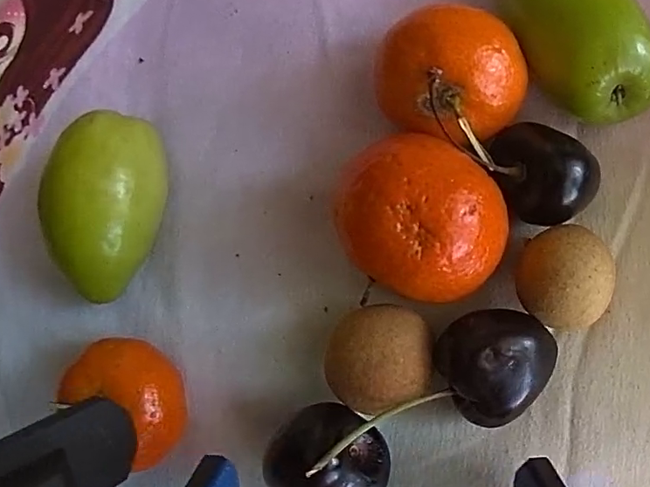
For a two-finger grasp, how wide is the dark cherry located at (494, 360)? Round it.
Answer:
0.03 m
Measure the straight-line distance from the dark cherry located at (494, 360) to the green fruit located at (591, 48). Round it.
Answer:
0.08 m
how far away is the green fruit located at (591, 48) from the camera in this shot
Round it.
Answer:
0.11 m
